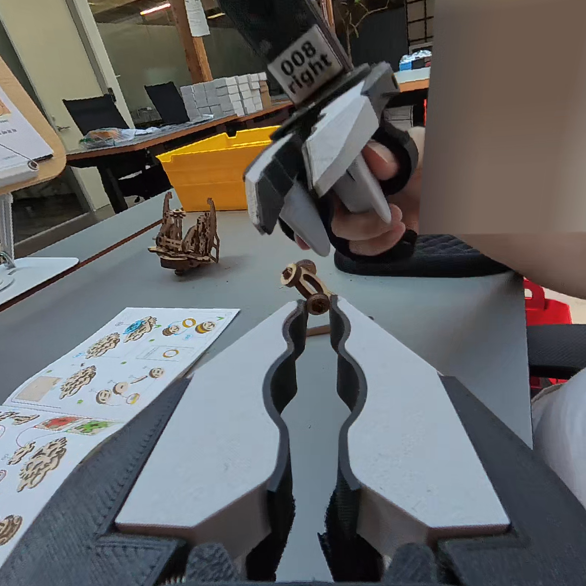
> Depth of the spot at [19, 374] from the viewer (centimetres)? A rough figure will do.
The spot at [19, 374] sits about 37 cm away.
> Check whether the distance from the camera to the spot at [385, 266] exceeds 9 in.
Yes
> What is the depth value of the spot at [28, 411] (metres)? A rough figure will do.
0.31 m or so.
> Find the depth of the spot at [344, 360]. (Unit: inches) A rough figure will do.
4 in or so.
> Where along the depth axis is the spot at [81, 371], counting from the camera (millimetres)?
Its depth is about 348 mm.
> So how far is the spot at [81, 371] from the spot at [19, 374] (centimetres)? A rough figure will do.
Approximately 7 cm.
